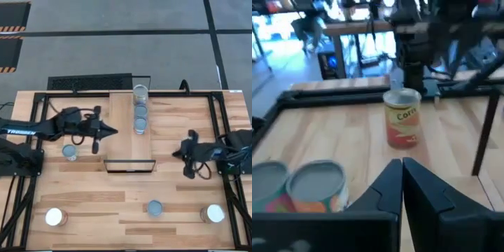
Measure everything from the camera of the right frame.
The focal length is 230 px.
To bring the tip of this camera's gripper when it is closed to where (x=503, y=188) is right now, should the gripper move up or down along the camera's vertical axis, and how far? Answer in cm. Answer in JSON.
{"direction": "down", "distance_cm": 7.5}

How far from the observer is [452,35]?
0.314 meters

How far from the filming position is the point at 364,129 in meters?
0.505

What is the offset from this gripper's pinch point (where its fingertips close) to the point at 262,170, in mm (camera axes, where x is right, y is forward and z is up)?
(-150, 164, -35)

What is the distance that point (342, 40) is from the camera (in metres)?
1.822

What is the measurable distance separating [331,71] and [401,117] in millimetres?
2211

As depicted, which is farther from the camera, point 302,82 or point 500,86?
point 302,82

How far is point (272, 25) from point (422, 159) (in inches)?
170.92

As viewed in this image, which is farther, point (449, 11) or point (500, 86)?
point (449, 11)

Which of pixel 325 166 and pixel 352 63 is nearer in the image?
pixel 325 166

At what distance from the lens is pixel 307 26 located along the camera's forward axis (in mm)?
3343

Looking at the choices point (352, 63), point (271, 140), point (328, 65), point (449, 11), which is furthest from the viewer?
point (352, 63)

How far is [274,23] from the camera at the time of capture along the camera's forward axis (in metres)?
3.757

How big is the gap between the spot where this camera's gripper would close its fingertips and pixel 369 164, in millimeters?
305

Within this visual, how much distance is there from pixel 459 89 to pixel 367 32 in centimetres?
127.2

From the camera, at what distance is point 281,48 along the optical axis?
4.255m

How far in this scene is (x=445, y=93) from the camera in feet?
1.944

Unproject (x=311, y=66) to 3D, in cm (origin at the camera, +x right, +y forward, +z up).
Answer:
(-100.2, 340.6, 88.6)

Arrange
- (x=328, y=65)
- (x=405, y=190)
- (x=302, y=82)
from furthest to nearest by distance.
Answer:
(x=328, y=65) > (x=302, y=82) > (x=405, y=190)

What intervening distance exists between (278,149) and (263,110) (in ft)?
7.087

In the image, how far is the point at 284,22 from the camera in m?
3.789

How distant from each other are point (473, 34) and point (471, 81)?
0.299 m

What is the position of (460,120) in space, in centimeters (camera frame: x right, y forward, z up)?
(18.5, 50.8, 1.2)

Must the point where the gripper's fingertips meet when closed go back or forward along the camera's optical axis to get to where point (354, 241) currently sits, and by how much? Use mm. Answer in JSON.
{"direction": "back", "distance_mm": 73}

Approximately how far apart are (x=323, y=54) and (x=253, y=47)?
77.40 inches

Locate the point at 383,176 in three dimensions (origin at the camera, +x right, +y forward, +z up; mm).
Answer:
(2, 82, -18)

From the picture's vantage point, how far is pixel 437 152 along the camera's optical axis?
0.424 m
